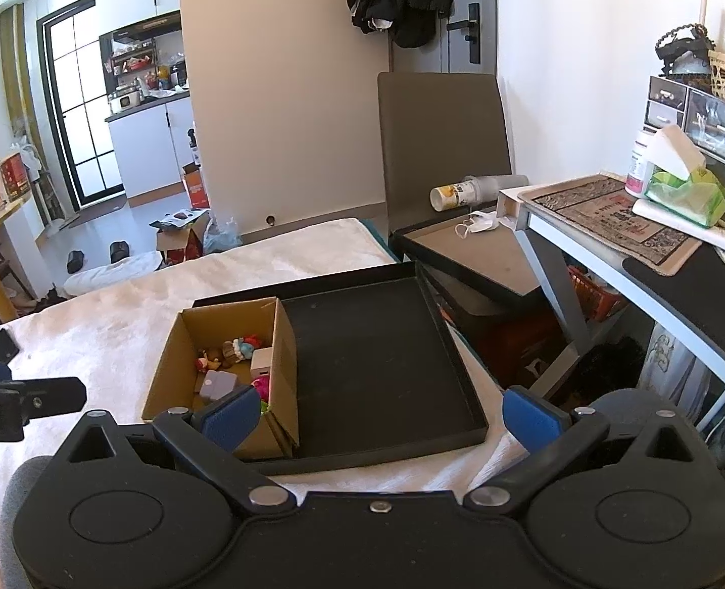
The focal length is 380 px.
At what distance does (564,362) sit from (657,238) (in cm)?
47.0

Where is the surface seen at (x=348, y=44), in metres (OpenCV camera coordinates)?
(-0.076, -1.146, 1.438)

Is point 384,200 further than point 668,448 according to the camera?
Yes

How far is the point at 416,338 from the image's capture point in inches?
21.74

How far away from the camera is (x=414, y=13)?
107.5cm

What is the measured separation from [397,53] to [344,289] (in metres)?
1.367

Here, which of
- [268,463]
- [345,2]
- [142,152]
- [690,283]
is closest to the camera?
[690,283]

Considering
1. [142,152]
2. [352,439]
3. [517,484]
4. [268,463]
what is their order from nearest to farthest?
[517,484], [268,463], [352,439], [142,152]

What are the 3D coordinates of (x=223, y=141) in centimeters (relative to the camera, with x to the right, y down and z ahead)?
(-62.9, -68.8, 150.3)

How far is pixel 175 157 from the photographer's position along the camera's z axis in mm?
2442

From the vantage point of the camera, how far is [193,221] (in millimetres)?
1629

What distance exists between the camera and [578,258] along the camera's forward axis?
1.123 feet

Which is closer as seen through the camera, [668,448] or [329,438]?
[668,448]

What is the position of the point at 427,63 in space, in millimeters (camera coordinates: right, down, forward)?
(250, -928, 1278)

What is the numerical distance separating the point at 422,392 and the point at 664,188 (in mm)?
402

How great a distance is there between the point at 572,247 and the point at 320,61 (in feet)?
5.084

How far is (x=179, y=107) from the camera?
225.1cm

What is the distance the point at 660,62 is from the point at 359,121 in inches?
55.86

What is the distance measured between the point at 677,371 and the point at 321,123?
5.442 feet

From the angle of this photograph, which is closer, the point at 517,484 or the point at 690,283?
the point at 517,484

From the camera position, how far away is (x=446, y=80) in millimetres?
890

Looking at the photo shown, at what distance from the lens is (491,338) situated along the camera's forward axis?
0.715 m

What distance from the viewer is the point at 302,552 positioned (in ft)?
0.144
